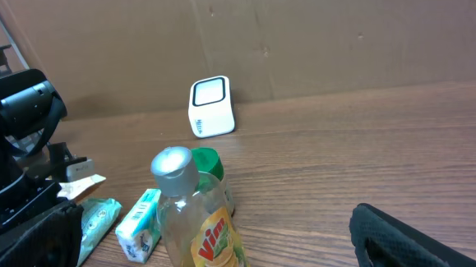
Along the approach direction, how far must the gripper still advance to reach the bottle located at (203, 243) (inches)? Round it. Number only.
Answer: 3
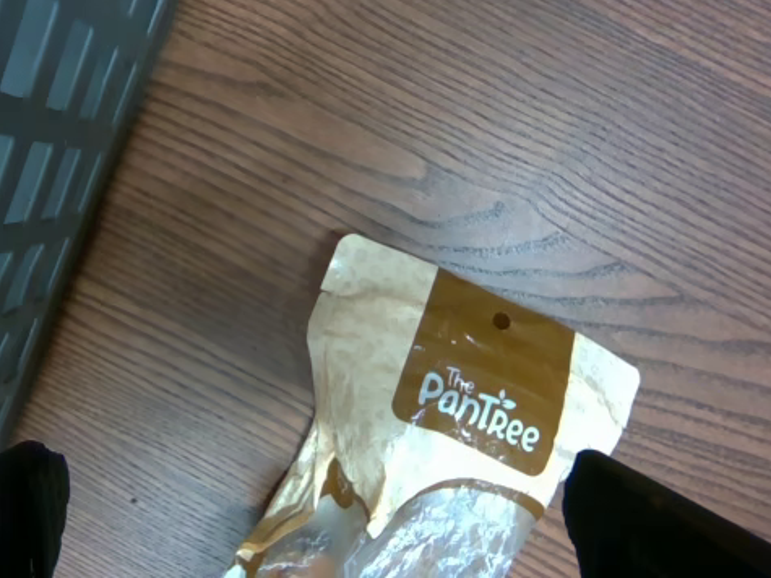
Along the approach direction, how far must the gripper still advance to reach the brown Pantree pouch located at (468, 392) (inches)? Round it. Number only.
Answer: 4
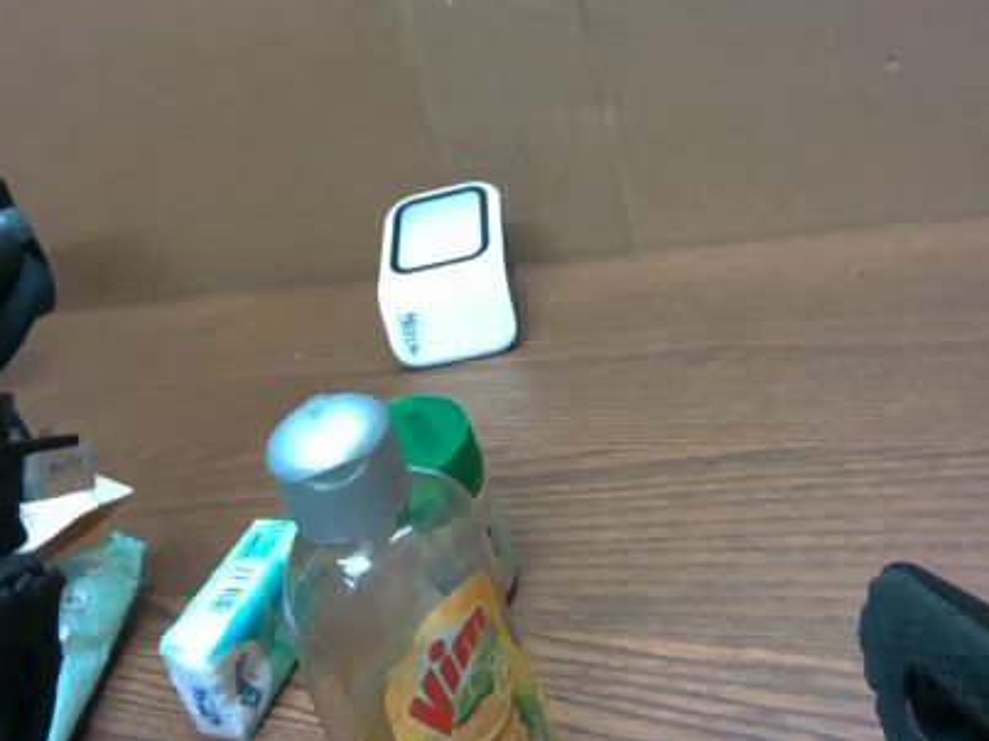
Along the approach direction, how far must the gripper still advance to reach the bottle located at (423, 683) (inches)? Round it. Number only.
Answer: 3
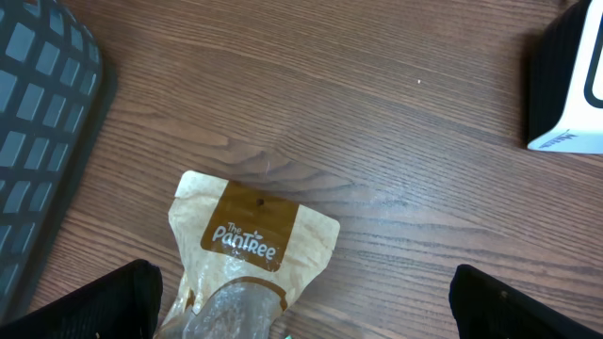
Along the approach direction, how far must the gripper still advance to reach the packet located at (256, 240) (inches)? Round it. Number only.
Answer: 5
